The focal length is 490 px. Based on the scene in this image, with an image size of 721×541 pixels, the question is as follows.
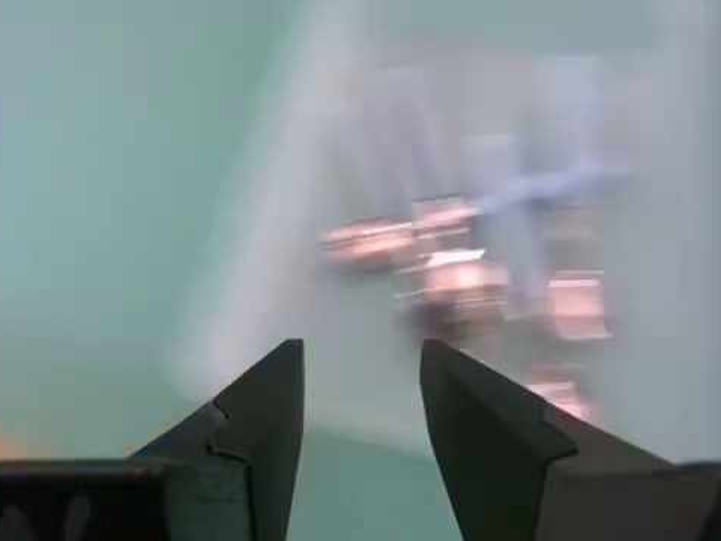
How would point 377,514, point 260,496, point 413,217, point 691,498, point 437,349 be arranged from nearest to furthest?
point 691,498 → point 260,496 → point 437,349 → point 377,514 → point 413,217

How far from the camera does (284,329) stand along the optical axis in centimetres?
24.8

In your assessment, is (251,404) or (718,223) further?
(718,223)

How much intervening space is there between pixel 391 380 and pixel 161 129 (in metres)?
0.20

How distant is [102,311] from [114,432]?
62 millimetres

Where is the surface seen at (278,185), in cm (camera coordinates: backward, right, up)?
(-27.4, -4.7, 4.8)

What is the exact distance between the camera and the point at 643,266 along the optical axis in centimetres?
27.4

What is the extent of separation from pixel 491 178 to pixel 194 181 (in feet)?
0.56

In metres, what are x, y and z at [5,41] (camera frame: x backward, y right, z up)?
(-0.292, -0.228, 0.147)

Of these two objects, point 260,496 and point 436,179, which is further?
point 436,179

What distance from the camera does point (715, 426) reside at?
24.9 cm

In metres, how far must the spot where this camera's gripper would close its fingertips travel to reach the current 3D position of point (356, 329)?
0.14

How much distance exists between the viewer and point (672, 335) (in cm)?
26.2

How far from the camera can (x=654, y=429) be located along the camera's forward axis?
24.6cm

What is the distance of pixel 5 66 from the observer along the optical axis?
28.6 cm

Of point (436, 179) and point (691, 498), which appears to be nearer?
point (691, 498)

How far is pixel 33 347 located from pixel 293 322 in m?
0.13

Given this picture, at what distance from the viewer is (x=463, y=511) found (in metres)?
0.09

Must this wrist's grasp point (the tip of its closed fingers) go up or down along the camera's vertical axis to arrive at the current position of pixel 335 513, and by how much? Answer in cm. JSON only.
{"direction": "down", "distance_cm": 9.1}

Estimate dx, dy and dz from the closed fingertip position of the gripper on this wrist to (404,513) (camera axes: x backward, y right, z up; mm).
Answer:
(-114, 19, -91)

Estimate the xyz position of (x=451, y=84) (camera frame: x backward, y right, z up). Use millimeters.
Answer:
(-303, 55, 113)

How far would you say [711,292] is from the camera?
0.892ft

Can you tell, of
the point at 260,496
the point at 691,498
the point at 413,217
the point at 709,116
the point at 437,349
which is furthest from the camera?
the point at 709,116

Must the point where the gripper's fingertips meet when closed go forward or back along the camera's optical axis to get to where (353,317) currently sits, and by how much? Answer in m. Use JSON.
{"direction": "forward", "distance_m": 0.143}

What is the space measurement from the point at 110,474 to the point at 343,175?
25.5 cm

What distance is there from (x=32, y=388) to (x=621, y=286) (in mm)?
308

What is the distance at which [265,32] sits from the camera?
0.31 metres
